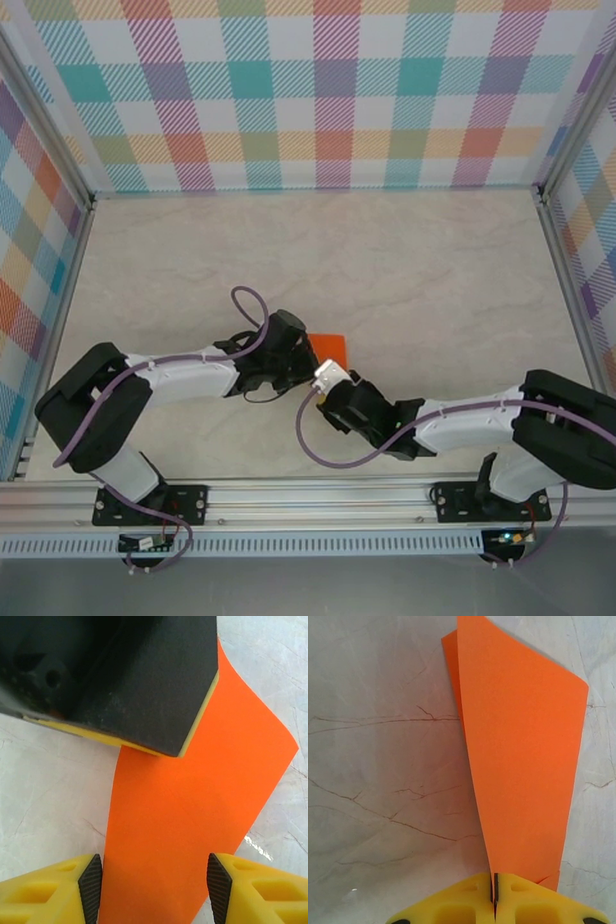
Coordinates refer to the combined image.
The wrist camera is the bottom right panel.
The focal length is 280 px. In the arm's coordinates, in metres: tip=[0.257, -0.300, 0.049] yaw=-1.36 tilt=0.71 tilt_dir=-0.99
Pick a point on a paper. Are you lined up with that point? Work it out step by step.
Paper: at (521, 757)
Spot straight below the gripper: (448, 856)
Offset right in the picture ≈ 0.040 m
Offset up in the picture ≈ 0.039 m
Picture right, in the arm's axes = (cos(yaw), sin(yaw)) = (cos(-1.36), sin(-1.36)) = (0.209, -0.978)
Picture up, in the arm's axes = (-sin(yaw), cos(yaw)) = (0.978, 0.209)
Move = offset right × picture right + offset up × picture up = 0.040 × (0.209, -0.978) + 0.039 × (0.978, 0.209) = (0.047, -0.031) m
Goal = tip + move = (0.257, -0.300) + (0.047, -0.031) = (0.304, -0.331) m
Length of the move = √(0.047² + (-0.031)²) = 0.056 m
Lined up (within 0.02 m)? 0.056 ≥ 0.02, so no
